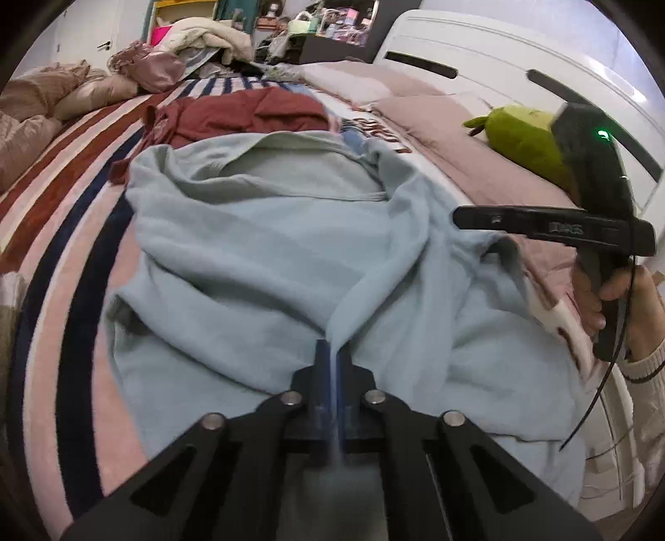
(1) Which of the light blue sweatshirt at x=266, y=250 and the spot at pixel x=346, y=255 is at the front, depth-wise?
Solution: the light blue sweatshirt at x=266, y=250
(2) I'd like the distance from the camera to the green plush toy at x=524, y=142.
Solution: about 333 mm
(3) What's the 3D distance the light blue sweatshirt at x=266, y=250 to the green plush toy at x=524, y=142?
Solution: about 519 mm
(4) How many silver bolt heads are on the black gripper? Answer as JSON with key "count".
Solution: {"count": 4}
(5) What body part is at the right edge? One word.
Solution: Hand
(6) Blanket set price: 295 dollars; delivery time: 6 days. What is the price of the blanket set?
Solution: 295 dollars
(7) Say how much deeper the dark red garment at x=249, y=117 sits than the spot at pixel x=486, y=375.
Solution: about 88 mm
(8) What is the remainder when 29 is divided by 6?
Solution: The remainder is 5.
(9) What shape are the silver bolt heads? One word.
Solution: Round
